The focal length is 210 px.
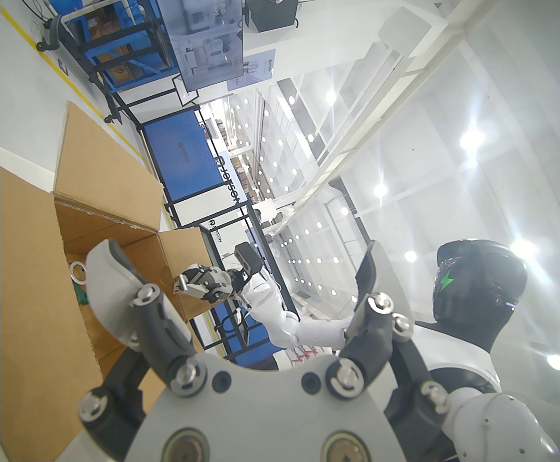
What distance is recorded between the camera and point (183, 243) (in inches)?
21.87

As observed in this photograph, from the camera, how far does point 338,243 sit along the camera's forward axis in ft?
20.581

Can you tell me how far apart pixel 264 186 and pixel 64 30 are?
510.6 centimetres

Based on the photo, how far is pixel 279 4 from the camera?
8.184 feet

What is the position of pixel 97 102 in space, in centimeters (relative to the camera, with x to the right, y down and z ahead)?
(-191.9, -149.1, 221.9)

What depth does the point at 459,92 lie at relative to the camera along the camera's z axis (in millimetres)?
3670

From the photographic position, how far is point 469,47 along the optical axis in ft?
11.649

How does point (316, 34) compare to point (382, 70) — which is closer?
point (316, 34)

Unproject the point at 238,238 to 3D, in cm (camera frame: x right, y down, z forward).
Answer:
(-47.4, 6.6, 338.8)

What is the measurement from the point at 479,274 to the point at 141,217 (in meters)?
0.759

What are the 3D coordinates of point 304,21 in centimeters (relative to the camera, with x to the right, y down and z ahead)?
(55.0, -316.3, 291.0)

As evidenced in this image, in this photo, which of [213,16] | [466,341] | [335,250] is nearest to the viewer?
[466,341]

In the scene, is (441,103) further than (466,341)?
Yes

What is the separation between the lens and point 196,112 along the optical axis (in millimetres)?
3595

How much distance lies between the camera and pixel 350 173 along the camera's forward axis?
572.2 cm

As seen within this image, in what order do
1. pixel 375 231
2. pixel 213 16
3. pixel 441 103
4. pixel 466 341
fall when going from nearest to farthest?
1. pixel 466 341
2. pixel 213 16
3. pixel 441 103
4. pixel 375 231

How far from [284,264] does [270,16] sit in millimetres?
5750

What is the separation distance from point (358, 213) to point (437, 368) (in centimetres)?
582.6

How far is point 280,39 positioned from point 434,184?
3.787 m

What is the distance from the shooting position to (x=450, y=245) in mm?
543

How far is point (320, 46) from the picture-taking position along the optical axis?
3.425 m

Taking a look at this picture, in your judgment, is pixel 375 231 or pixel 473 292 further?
pixel 375 231

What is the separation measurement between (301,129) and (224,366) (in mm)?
6216
